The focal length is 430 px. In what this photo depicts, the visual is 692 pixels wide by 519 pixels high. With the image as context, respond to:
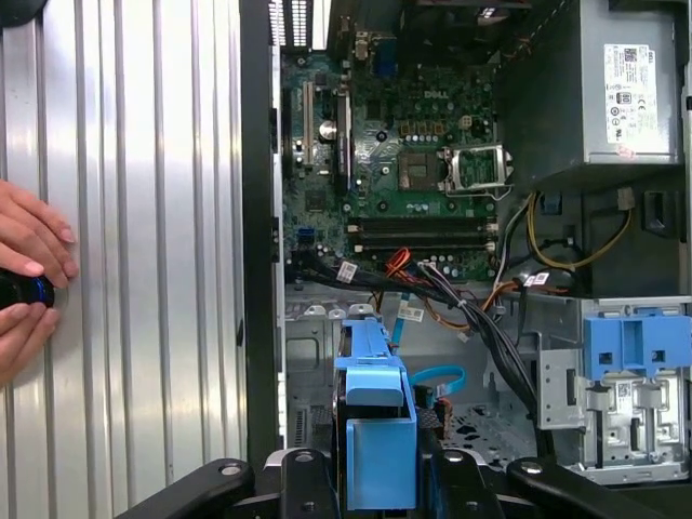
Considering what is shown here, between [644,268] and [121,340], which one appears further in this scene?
[121,340]

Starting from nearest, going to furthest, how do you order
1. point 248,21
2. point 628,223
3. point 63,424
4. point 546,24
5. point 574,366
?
point 248,21, point 574,366, point 546,24, point 628,223, point 63,424

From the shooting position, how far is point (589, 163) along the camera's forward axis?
1.084 ft

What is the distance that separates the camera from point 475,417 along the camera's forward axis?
46.0 cm

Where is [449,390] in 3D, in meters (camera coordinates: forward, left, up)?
(0.302, -0.075, -0.089)

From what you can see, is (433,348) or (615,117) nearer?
(615,117)

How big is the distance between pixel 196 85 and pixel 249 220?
0.819 ft

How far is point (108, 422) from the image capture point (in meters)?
0.451

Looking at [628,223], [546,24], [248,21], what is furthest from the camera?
[628,223]

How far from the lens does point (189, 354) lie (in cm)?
45.5

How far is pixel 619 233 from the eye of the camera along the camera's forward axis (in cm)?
41.3

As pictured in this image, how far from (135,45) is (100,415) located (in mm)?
393

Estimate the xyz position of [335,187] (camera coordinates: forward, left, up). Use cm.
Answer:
(45.1, 0.8, 8.0)

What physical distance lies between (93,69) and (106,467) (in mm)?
420

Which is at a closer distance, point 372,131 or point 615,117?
point 615,117

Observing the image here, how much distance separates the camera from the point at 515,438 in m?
0.404

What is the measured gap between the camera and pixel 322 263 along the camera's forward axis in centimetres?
39.7

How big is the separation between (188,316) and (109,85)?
25.7cm

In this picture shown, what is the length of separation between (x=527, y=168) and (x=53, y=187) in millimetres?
483

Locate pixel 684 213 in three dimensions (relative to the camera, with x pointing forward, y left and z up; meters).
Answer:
(0.329, -0.265, 0.039)

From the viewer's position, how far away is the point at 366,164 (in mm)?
455

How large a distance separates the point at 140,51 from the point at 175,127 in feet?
0.290

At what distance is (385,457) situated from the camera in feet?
0.413
